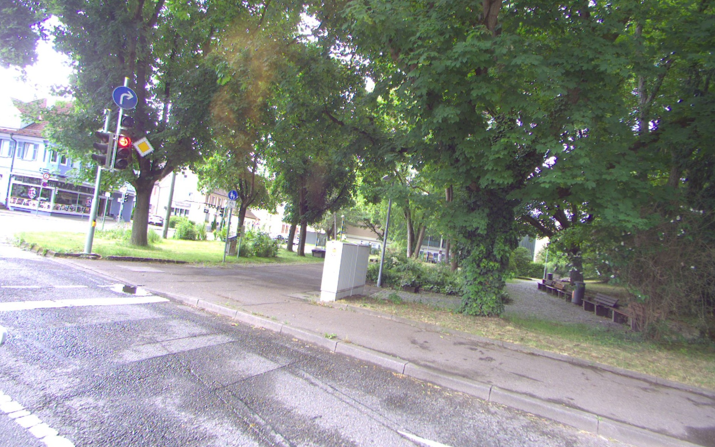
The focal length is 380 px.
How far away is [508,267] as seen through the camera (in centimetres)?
854

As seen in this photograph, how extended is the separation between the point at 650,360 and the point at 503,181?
3.81 m

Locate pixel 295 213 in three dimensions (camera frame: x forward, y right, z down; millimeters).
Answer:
(27370, -4521, -655)

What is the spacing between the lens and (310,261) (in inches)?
953

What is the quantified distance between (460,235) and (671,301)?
4.01 m

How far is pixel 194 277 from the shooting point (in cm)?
1024

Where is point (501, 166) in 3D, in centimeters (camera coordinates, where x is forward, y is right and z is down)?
(621, 238, -91)

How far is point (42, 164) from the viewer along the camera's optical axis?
3700cm

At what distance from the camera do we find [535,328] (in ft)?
27.3

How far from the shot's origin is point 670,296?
7.36m

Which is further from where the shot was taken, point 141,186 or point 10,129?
point 10,129

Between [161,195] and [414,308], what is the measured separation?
60137 mm

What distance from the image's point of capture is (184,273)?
10.7 metres

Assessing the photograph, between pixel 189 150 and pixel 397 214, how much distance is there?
29977 mm

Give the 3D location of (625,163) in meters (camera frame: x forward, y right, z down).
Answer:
(6.30, 4.49, -0.96)

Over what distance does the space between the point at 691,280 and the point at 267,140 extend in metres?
23.3

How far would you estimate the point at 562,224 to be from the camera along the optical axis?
83.2ft

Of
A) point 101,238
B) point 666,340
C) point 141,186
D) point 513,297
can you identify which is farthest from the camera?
point 101,238

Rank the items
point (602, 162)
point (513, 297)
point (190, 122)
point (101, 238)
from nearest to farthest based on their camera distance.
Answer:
point (602, 162), point (190, 122), point (513, 297), point (101, 238)

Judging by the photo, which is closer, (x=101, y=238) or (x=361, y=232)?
(x=101, y=238)

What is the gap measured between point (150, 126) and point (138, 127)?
3.30 feet

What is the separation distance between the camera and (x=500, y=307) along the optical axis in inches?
329

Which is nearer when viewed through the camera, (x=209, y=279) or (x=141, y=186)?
(x=209, y=279)
